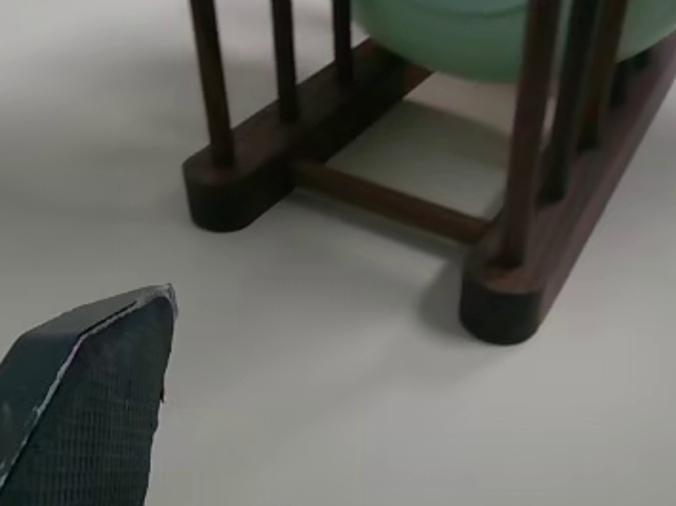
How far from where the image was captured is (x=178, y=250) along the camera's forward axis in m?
0.26

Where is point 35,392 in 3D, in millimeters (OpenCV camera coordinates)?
(-27, 13, 68)

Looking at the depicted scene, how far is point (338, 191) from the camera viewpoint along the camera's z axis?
26.2 cm

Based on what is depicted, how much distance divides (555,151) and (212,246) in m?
0.12

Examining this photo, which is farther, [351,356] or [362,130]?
[362,130]

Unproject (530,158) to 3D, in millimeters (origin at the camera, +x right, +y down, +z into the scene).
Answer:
(50, -25, 194)

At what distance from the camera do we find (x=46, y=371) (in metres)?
0.07

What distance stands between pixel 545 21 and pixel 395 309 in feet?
0.32

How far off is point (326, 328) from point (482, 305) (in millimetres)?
47

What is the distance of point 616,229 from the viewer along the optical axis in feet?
0.86

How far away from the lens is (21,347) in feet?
0.25

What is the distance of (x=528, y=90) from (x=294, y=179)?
11.0 centimetres

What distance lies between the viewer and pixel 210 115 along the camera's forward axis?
0.25 metres

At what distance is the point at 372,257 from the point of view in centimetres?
25.2

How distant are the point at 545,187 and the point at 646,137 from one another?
0.338ft

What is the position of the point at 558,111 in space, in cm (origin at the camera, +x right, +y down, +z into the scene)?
(6.6, -4.2, 22.0)

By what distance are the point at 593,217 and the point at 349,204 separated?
0.08 metres

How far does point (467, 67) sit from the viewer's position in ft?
0.97

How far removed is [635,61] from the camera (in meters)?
0.30
